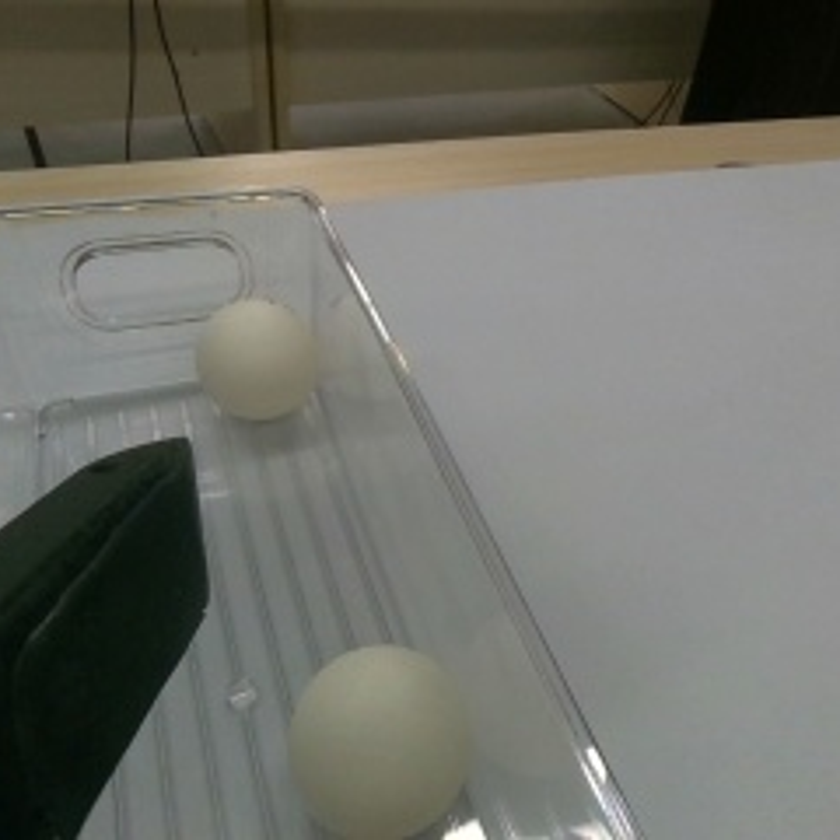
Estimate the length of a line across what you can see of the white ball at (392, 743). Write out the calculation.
True size ≈ 3.7 cm
Edges: (292, 743), (467, 743)
Apparent size = 467 - 292 = 175 px
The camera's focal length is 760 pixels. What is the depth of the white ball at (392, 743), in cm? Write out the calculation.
Depth = focal length · true size / apparent size = 760 · 3.7 / 175 = 16.1 cm
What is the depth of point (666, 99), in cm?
179.6
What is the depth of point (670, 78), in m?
1.639
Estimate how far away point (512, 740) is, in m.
0.197
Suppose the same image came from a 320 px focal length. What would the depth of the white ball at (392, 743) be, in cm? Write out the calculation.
Depth = focal length · true size / apparent size = 320 · 3.7 / 175 = 6.8 cm
